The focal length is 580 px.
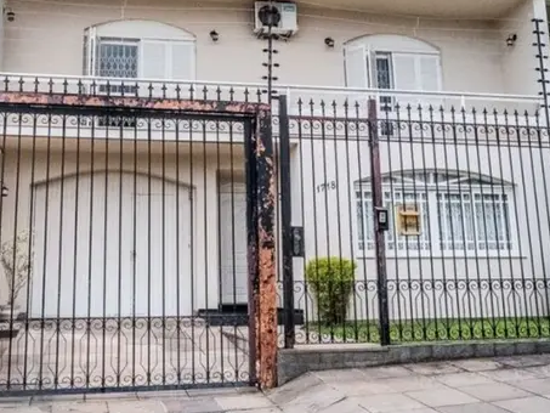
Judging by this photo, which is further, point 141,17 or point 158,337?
point 141,17

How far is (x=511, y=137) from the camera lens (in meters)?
11.3

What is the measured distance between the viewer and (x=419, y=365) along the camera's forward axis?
6.25 metres

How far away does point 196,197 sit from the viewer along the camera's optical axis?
10396mm

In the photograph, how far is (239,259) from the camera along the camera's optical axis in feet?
36.2

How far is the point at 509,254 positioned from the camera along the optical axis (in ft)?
33.5

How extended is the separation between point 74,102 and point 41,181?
16.4 feet

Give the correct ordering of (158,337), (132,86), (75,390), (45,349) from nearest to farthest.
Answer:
(75,390) → (45,349) → (158,337) → (132,86)

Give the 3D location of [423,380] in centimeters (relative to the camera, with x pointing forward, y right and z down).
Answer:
(572, 129, 154)

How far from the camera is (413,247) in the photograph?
1020cm

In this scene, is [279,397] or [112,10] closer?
[279,397]

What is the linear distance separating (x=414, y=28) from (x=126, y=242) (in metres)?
7.34

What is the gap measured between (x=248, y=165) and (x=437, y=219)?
5.23m

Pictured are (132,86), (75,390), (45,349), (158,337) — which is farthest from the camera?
(132,86)

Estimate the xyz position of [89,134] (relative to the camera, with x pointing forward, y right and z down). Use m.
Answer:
(9.04, -3.01, -1.16)

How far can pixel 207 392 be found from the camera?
214 inches

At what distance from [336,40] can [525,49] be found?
12.1 ft

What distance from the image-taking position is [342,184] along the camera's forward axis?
34.2ft

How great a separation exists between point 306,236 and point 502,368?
447 centimetres

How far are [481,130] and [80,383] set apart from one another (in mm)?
8305

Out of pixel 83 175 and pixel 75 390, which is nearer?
pixel 75 390

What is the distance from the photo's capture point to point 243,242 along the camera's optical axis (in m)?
10.9

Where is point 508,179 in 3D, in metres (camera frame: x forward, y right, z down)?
(11.17, 4.13, -0.56)
